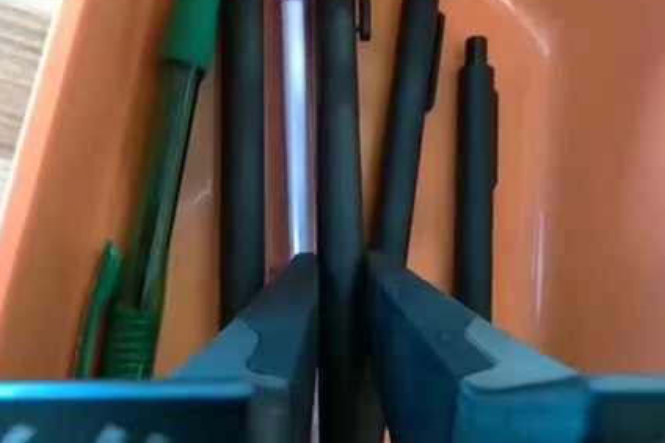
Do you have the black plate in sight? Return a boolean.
False

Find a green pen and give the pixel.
181,109

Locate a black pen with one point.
334,91

